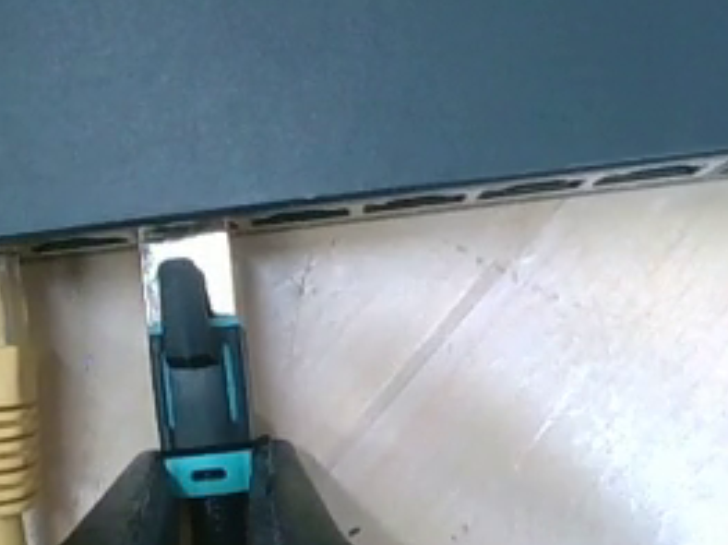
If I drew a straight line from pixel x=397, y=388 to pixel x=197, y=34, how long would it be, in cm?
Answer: 5.3 cm
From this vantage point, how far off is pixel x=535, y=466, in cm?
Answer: 14.7 cm
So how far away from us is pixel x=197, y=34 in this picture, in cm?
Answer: 12.8 cm
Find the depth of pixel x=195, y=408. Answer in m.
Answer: 0.132 m
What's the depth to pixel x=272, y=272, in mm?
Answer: 150 mm
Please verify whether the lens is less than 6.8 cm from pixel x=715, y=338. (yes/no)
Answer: No
